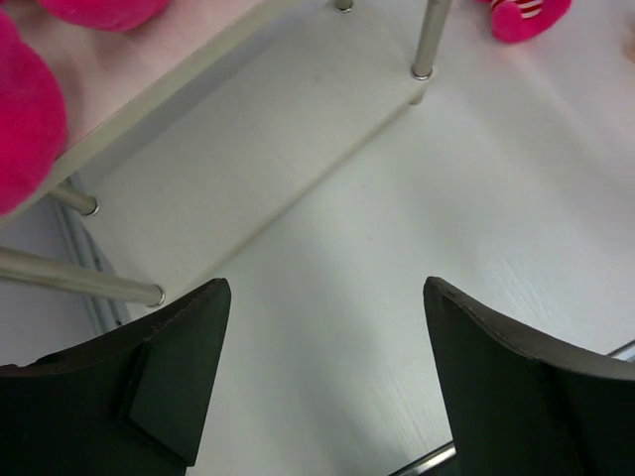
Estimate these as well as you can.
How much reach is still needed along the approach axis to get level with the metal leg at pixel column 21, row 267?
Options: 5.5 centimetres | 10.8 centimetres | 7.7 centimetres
7.7 centimetres
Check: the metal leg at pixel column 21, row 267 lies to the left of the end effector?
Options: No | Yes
Yes
